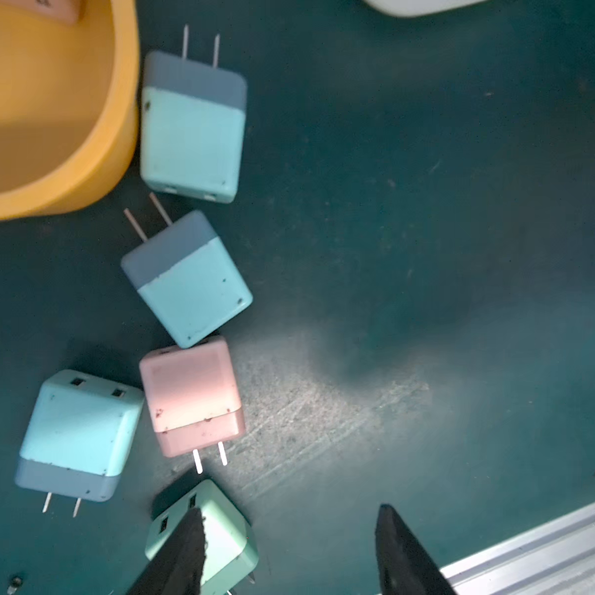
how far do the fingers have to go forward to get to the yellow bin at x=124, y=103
0.046 m forward.
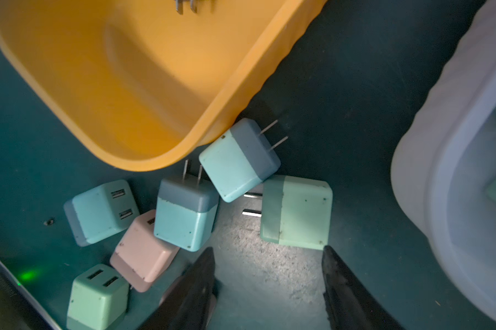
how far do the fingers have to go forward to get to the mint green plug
0.032 m forward.
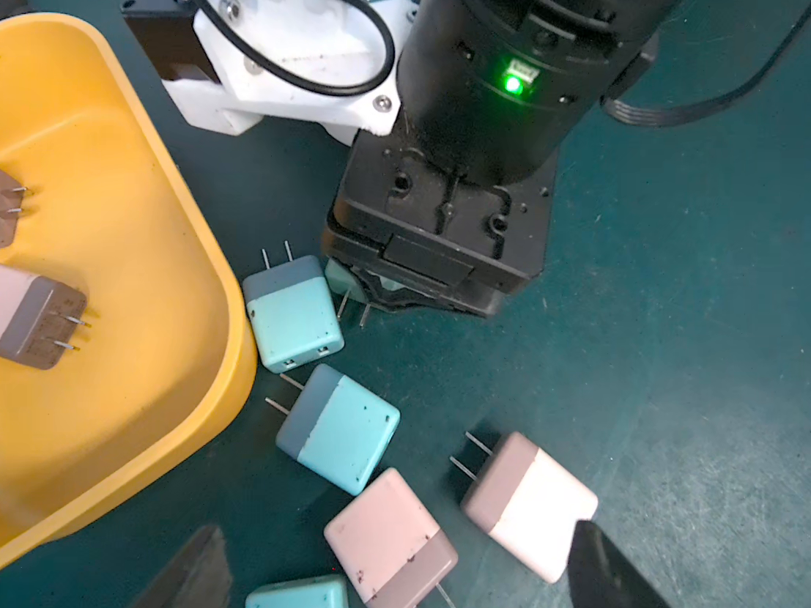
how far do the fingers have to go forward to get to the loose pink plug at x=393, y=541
0.067 m forward.
